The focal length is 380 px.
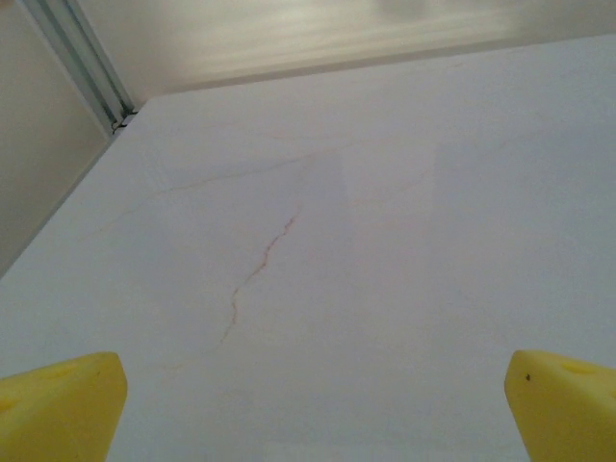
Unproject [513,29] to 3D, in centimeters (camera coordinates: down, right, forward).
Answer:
(-20.7, 21.1, 38.6)

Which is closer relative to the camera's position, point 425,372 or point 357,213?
point 425,372

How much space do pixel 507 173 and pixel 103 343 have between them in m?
0.264

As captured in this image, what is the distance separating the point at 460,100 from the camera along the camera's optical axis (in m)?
0.317

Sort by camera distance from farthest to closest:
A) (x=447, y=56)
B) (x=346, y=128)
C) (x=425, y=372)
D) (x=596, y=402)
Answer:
(x=447, y=56) > (x=346, y=128) > (x=425, y=372) > (x=596, y=402)

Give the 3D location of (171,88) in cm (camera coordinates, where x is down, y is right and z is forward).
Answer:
(-17.8, -17.1, 47.0)

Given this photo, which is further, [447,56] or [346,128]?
[447,56]

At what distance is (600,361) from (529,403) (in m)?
0.093

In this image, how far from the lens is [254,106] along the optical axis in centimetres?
38.0

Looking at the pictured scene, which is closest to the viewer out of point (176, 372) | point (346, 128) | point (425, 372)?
point (425, 372)

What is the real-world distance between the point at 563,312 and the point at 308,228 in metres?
0.141

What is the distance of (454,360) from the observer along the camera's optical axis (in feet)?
0.543

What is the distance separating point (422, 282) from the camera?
0.647ft

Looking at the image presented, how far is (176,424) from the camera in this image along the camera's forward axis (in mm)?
168

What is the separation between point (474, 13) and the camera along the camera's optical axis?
380 mm

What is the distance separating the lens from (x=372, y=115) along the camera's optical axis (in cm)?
32.6

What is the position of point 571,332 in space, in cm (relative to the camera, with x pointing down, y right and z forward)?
(4.5, 11.6, 16.5)

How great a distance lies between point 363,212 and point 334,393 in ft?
0.381

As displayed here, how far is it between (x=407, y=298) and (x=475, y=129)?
0.535 ft

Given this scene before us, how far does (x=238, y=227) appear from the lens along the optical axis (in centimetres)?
25.5

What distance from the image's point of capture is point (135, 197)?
304 millimetres

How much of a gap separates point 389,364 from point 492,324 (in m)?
0.051

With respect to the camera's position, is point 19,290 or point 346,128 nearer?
point 19,290
